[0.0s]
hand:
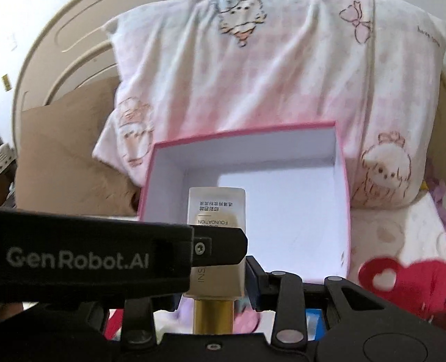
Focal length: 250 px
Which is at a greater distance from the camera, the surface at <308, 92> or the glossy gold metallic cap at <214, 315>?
The surface at <308, 92>.

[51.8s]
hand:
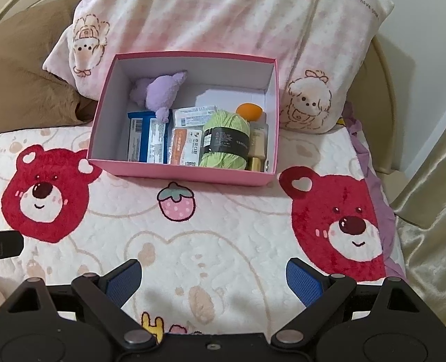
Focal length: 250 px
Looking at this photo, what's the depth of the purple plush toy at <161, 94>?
41.9 cm.

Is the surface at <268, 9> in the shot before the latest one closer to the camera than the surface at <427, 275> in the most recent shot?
Yes.

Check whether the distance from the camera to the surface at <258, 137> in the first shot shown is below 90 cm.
Yes.

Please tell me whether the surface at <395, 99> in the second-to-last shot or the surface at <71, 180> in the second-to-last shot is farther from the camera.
The surface at <71, 180> in the second-to-last shot.

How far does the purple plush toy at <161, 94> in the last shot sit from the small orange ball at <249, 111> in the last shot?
15.3 cm.

